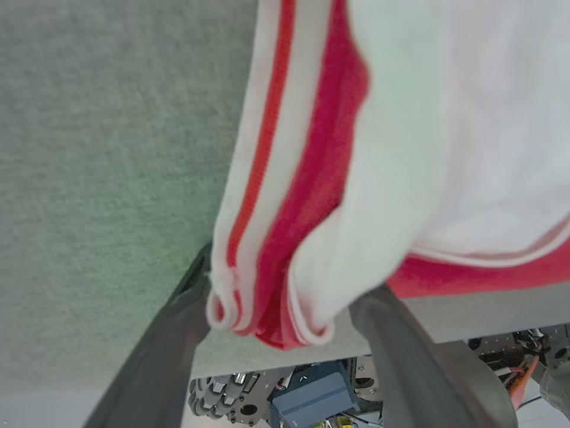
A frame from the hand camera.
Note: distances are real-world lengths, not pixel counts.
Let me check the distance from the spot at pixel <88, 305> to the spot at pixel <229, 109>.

0.085 meters

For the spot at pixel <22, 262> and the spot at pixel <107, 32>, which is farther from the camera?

the spot at pixel <22, 262>

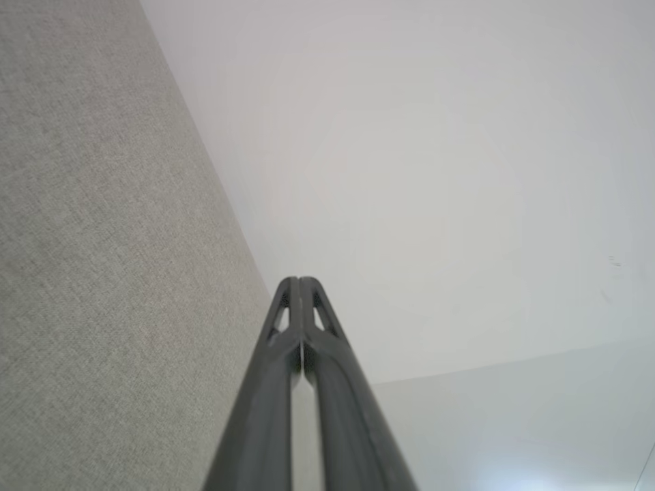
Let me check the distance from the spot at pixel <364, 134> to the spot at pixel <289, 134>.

0.121 meters

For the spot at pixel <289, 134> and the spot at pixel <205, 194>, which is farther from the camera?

the spot at pixel <289, 134>

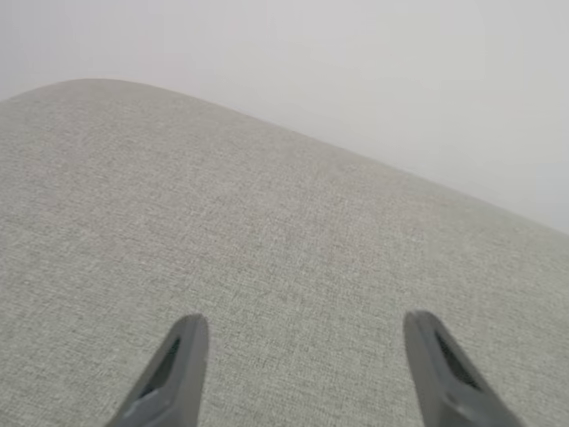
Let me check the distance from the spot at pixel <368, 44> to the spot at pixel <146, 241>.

0.375 meters

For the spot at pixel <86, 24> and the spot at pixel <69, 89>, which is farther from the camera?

the spot at pixel <86, 24>

